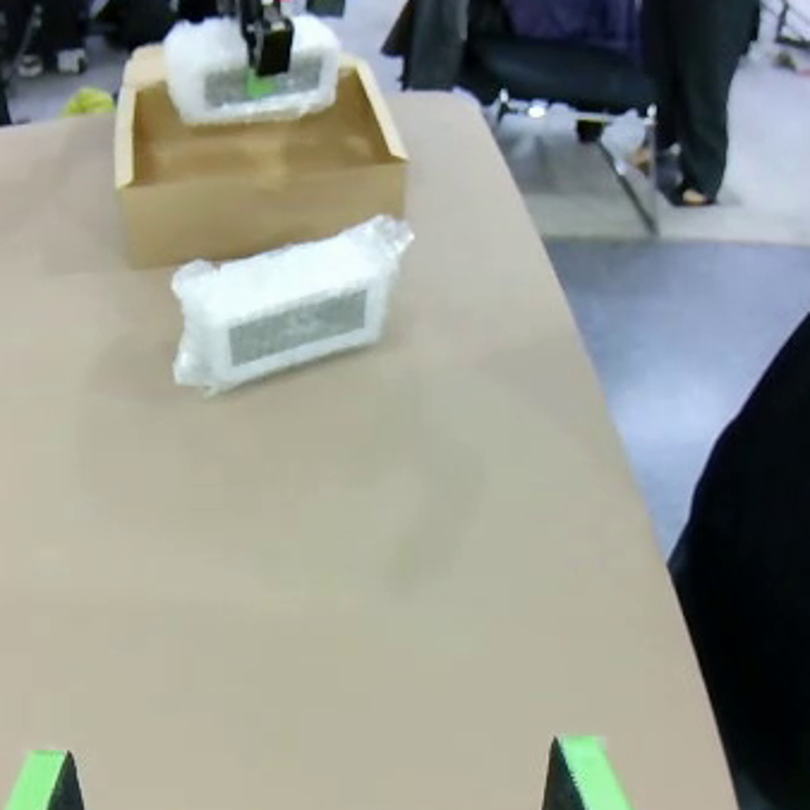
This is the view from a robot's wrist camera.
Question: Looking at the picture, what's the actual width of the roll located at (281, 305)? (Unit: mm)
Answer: about 88 millimeters

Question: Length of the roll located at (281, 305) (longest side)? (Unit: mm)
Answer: about 159 millimeters

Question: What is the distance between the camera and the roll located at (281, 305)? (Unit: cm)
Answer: about 60.4 centimeters

